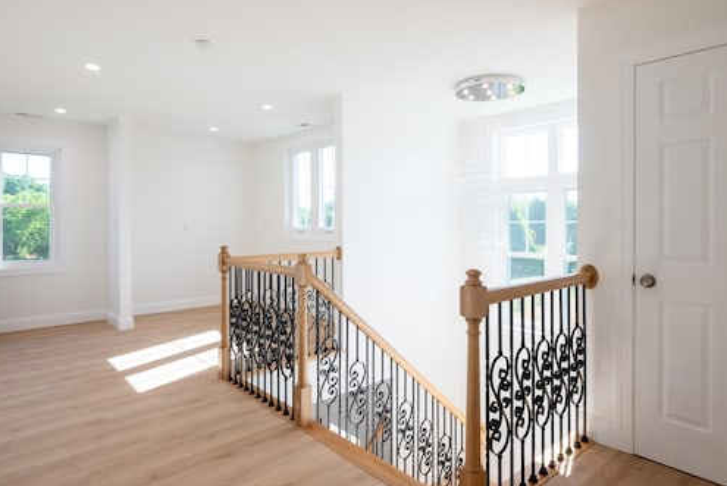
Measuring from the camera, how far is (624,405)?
8.18 ft

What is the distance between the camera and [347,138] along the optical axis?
439 cm

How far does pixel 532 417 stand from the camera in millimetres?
2338

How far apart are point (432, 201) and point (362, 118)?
54.6 inches

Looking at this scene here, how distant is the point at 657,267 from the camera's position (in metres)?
2.38

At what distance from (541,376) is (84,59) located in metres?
3.94

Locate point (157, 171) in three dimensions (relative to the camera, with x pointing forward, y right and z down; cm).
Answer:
(646, -297, -105)

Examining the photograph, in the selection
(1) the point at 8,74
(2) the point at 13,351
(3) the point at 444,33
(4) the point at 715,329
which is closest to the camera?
(4) the point at 715,329

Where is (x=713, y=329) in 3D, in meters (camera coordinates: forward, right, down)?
(2.21, 1.73, 0.42)

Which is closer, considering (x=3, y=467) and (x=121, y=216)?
(x=3, y=467)

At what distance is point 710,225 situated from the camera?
2.20 metres

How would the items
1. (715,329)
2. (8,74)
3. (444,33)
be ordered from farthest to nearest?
(8,74) > (444,33) > (715,329)

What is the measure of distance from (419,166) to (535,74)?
5.55 feet

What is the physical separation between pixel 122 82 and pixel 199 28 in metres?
1.63

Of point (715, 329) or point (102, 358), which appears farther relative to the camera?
point (102, 358)

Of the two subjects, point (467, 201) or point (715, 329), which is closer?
point (715, 329)

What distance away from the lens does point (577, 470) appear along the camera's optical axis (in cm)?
234

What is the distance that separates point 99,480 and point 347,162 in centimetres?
311

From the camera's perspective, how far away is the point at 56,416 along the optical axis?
321cm

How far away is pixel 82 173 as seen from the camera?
5.83 metres

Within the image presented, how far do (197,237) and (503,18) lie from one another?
5.55 meters

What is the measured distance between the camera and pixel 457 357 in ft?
18.1

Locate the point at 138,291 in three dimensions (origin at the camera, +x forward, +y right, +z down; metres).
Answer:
(6.38, -3.14, 0.66)
